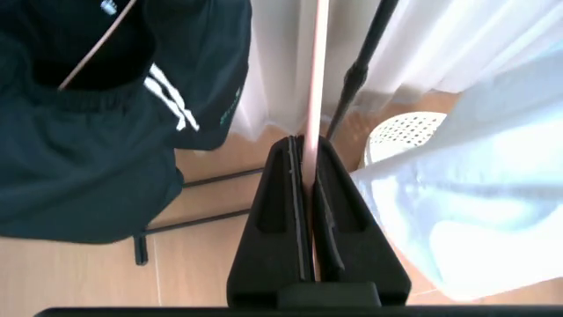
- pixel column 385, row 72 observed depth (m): 1.066
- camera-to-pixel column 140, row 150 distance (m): 0.385
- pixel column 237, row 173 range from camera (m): 1.286
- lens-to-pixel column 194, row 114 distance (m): 0.502
